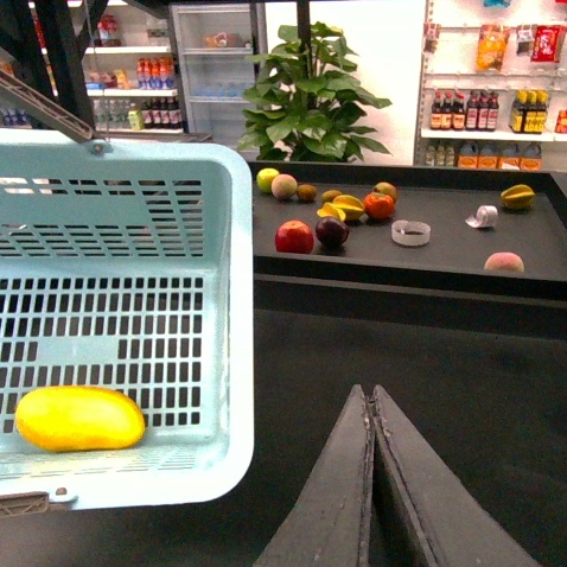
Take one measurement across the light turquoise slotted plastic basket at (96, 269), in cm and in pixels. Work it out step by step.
Real size ≈ 26.4 cm
Edges: (95, 153), (95, 507)
Apparent size = 507 − 153 = 354 px
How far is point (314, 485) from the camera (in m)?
0.069
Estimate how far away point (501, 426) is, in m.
0.656
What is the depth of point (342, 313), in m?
0.897
